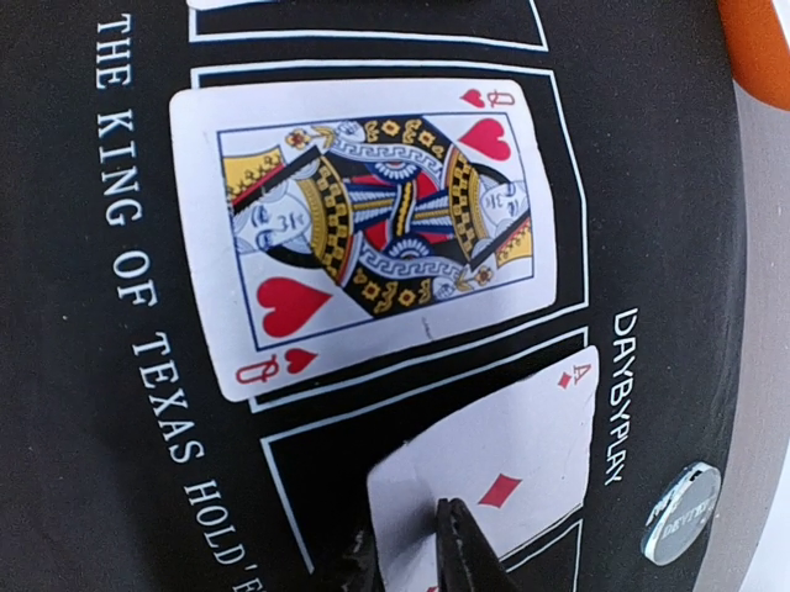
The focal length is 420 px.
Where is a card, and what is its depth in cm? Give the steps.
Location: (368, 218)
Edges: (335, 80), (397, 351)
Size in pixels = sqrt((397 - 335)^2 + (351 - 80)^2) = 278 px
Physical size ≈ 6.0 cm
Distance from the camera = focal length * physical size / size in pixels = 420 * 6.0 / 278 = 9.1 cm
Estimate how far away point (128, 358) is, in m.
0.07
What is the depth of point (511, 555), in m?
0.12
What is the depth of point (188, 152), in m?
0.07
